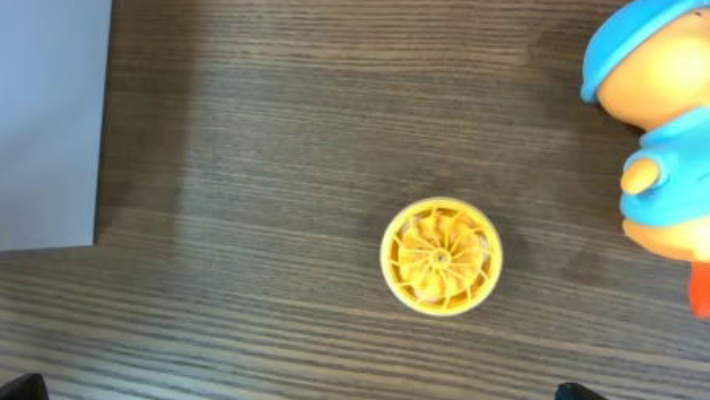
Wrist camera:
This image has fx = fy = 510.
Depth to point (602, 298), please. No need to be exact.
The camera is separated from point (602, 298) by 0.24 m.
From where this photo was taken, how far away is point (29, 237)? No need to be exact.
Relative to the camera, point (29, 237) sits at a depth of 0.23 m.
What's the distance to point (208, 396) from the camera position? No need to be exact.
Point (208, 396) lies at roughly 0.26 m from the camera.
What depth would a depth sensor at the camera report for point (57, 81)? No need to be exact.
The distance from the camera to point (57, 81) is 0.24 m.
